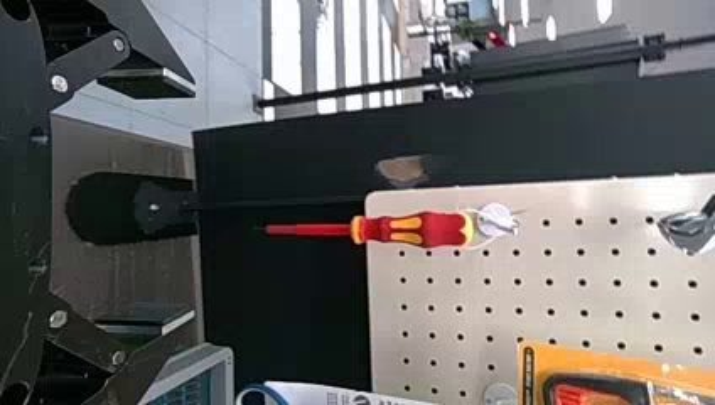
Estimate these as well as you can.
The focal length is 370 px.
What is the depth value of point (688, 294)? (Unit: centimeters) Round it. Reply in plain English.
From where the picture was taken, point (688, 294) is about 32 cm away.
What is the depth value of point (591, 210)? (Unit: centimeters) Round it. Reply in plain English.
From where the picture was taken, point (591, 210) is about 35 cm away.
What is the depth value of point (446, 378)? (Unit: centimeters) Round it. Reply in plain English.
From where the picture was taken, point (446, 378) is about 38 cm away.
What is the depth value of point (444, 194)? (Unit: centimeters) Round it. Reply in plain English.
From where the picture was taken, point (444, 194) is about 39 cm away.
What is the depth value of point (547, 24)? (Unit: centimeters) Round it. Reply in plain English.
From where the picture was taken, point (547, 24) is about 377 cm away.
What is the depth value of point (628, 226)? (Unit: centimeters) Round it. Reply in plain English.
From where the picture was taken, point (628, 226) is about 34 cm away.
